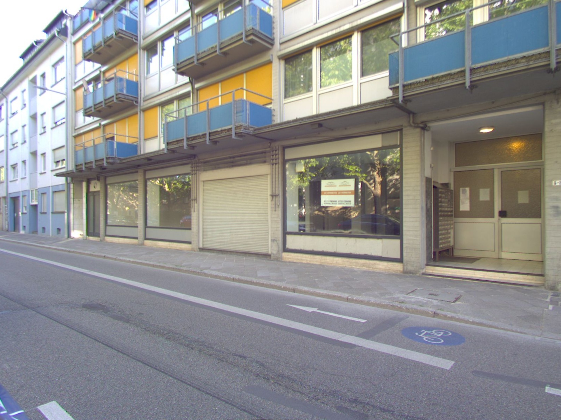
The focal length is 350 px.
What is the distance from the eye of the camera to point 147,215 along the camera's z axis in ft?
51.3

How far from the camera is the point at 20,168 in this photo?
91.1 feet

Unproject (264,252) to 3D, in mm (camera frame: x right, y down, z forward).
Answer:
(-499, 1297, 10965)

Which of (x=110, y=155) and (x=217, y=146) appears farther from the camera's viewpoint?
(x=110, y=155)

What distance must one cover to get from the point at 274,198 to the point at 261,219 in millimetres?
900

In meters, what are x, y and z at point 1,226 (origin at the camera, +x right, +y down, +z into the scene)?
(-26.33, 1.55, 31.89)

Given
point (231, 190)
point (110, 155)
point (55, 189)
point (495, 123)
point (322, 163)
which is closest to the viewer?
point (495, 123)

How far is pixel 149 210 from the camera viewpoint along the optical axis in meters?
15.7

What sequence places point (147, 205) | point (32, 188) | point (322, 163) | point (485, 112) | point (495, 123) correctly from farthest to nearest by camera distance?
point (32, 188)
point (147, 205)
point (322, 163)
point (495, 123)
point (485, 112)

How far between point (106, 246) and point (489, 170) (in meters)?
15.2

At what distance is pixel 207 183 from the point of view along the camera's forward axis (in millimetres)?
12779

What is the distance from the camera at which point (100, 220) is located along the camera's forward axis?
1808 cm

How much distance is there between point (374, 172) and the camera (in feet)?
50.1

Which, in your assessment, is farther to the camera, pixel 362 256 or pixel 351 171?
pixel 351 171

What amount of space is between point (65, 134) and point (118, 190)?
6.48 m

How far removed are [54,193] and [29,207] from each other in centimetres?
565

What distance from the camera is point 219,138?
10.2 metres

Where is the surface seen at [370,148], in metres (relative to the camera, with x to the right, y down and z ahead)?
(2.20, -1.49, 8.73)

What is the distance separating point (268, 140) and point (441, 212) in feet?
16.9

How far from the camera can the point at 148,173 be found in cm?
1530

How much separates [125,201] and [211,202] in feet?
28.8

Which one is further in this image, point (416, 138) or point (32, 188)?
point (32, 188)

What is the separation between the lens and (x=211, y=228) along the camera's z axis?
41.3 ft
